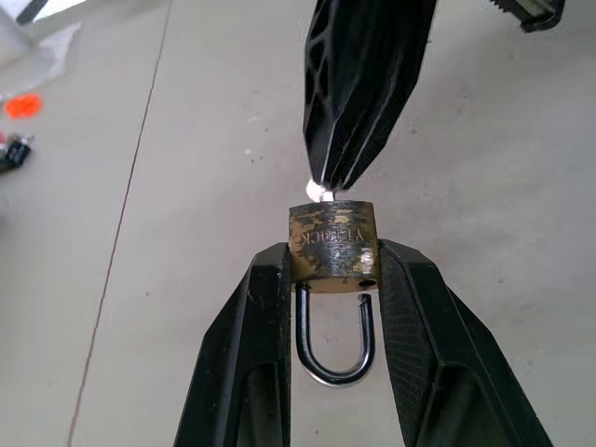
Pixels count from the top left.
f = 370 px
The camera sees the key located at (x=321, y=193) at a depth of 4 inches.
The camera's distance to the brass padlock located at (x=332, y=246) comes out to 4 inches.
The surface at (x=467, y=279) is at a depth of 6 inches.
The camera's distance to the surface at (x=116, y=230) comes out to 10 inches.
